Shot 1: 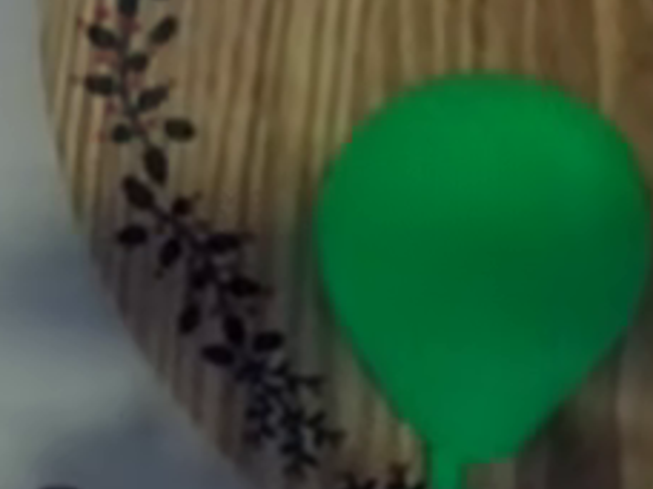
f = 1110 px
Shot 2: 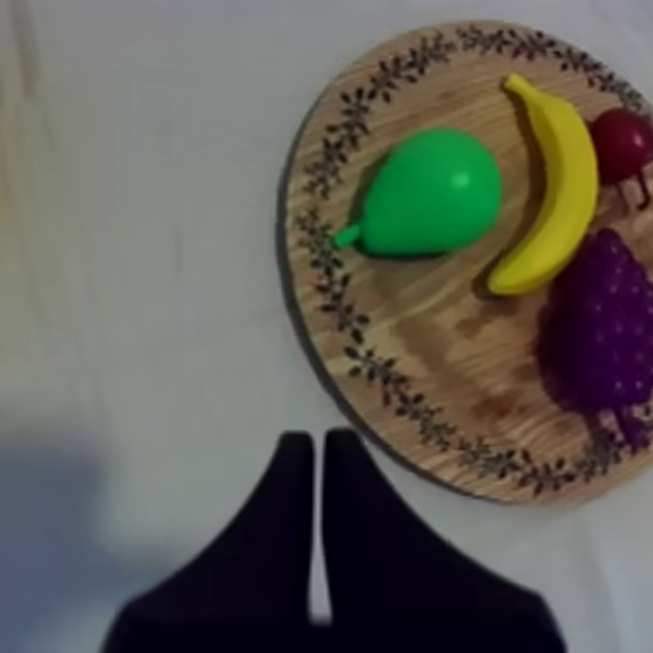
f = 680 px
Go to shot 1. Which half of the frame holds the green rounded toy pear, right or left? Right
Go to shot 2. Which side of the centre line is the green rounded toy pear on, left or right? Right
